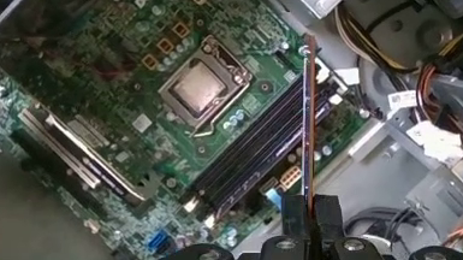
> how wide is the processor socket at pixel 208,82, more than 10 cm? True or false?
False.
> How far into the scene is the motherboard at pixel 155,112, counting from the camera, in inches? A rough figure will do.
Looks like 16 in.
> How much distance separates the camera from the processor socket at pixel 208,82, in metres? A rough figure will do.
0.39 m from the camera.
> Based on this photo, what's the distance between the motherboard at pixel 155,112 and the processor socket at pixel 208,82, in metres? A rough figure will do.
Looks like 0.05 m.
